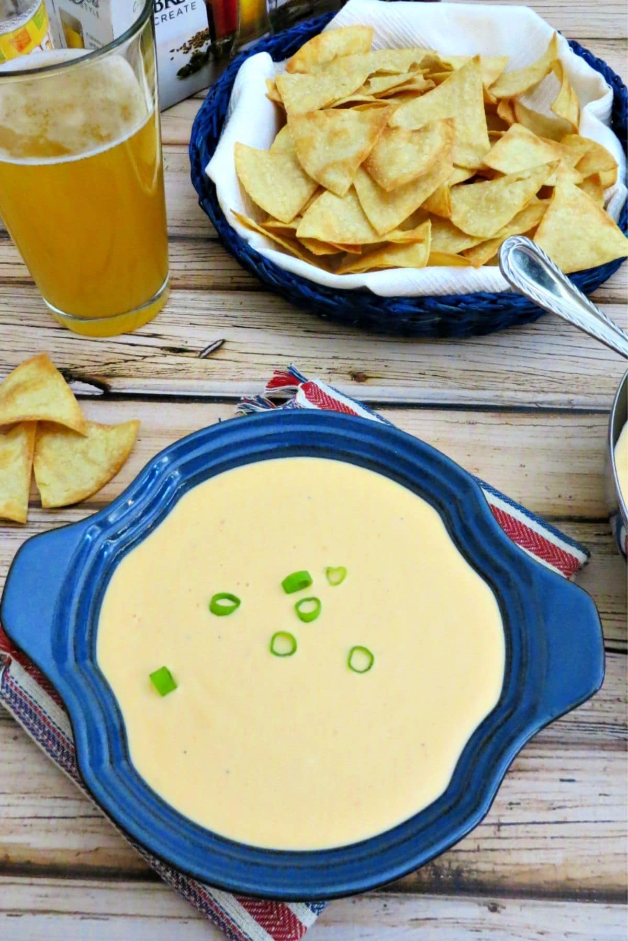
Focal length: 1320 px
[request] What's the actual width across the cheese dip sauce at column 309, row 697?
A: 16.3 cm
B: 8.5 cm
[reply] A: 16.3 cm
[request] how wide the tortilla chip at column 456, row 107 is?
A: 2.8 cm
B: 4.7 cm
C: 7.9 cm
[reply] B: 4.7 cm
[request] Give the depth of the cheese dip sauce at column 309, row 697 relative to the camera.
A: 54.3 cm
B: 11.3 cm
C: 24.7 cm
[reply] A: 54.3 cm
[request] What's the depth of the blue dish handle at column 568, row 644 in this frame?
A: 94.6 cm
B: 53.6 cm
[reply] B: 53.6 cm
